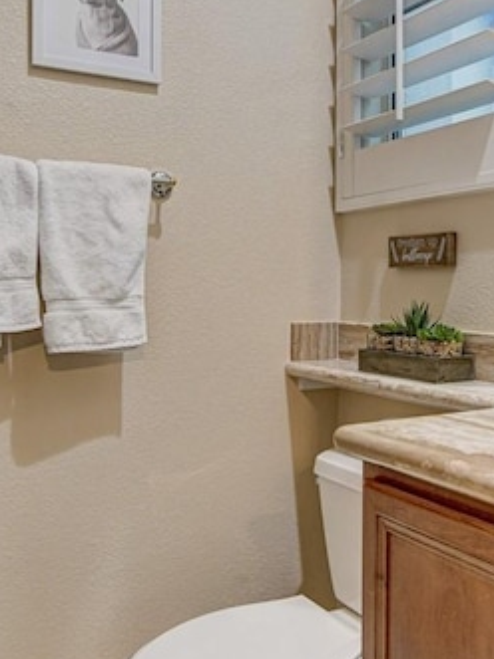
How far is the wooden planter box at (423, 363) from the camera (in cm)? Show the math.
Edges: (357, 363), (475, 370)
Actual span ~ 24.9 cm
Span in pixels = sqrt((475 - 357)**2 + (370 - 363)**2) = 118 px
Focal length ~ 670 px
Distance from the camera = focal length * actual span / span in pixels = 670 * 24.9 / 118 = 141.4 cm
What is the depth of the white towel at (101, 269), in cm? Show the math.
Edges: (92, 162), (92, 353)
Actual span ~ 39.9 cm
Span in pixels = 353 - 162 = 191 px
Distance from the camera = focal length * actual span / span in pixels = 670 * 39.9 / 191 = 140.0 cm
